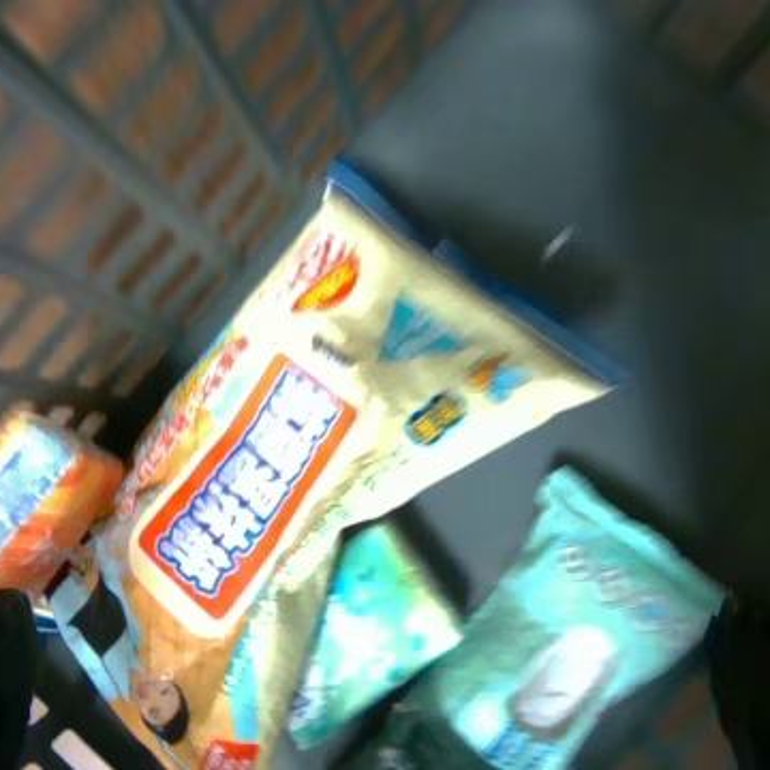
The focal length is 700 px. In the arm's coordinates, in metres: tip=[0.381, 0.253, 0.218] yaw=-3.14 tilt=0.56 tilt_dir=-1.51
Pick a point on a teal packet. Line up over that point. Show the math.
Teal packet: at (597, 610)
Where the gripper would land: (379, 522)
Offset right in the image ≈ 0.076 m
Offset up in the image ≈ -0.028 m
Image right, in the arm's axes = (cos(yaw), sin(yaw)) = (cos(-3.14), sin(-3.14)) = (-1.000, -0.002)
Image up, in the arm's axes = (-sin(yaw), cos(yaw)) = (0.002, -1.000)
Move = offset right × image right + offset up × image up = 0.076 × (-1.000, -0.002) + (-0.028) × (0.002, -1.000) = (-0.076, 0.028) m
New position = tip + move = (0.381, 0.253) + (-0.076, 0.028) = (0.305, 0.281) m
Distance to move = √((-0.076)² + 0.028²) = 0.081 m
Lined up before moving (within 0.02 m)? 0.081 ≥ 0.02, so no
